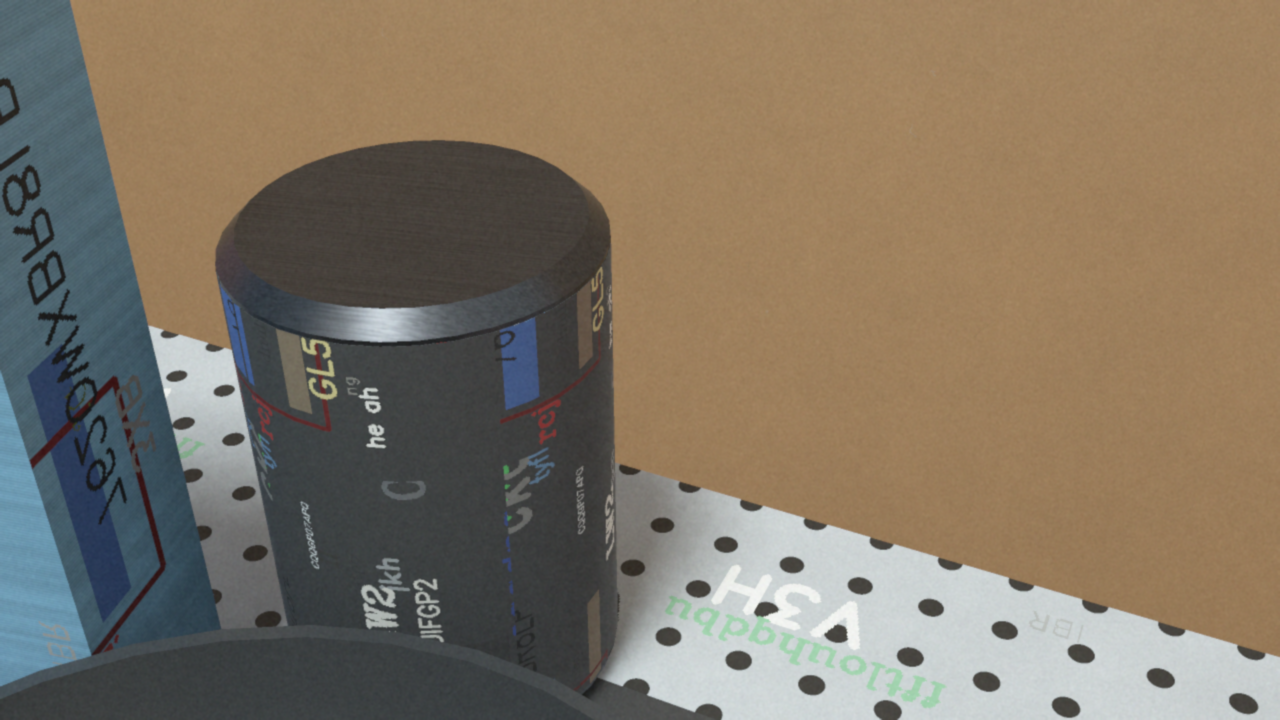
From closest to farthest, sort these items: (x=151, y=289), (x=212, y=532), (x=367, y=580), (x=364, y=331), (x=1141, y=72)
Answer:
(x=364, y=331) → (x=367, y=580) → (x=212, y=532) → (x=1141, y=72) → (x=151, y=289)

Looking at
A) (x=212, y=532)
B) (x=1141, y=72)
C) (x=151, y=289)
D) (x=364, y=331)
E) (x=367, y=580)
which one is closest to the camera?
(x=364, y=331)

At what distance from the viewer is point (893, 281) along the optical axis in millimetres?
555

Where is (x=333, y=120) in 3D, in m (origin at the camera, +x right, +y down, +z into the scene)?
(-0.141, -0.110, 0.640)

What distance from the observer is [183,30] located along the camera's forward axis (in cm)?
65.2

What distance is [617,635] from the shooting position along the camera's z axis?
0.323 m

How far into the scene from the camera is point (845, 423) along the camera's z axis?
0.603 m

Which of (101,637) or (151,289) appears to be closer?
(101,637)

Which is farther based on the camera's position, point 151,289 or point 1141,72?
point 151,289

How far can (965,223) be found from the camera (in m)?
0.529

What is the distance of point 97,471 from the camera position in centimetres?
24.2

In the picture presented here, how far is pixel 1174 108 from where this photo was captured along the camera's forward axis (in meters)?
0.473

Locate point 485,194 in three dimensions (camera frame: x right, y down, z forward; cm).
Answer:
(-3.0, -3.2, 26.8)

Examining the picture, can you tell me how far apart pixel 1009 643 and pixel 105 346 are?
20.6 centimetres

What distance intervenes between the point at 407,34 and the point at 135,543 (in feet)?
1.250

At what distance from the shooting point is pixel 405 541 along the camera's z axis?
0.845 ft

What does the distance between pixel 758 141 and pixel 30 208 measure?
36.8 centimetres

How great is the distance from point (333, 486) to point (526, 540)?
38 mm

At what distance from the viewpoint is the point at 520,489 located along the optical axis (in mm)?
259

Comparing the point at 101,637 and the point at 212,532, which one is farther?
the point at 212,532

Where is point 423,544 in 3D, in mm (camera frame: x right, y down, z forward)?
(-40, 34, 258)

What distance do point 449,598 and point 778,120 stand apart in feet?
1.050

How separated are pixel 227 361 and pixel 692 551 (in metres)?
0.161
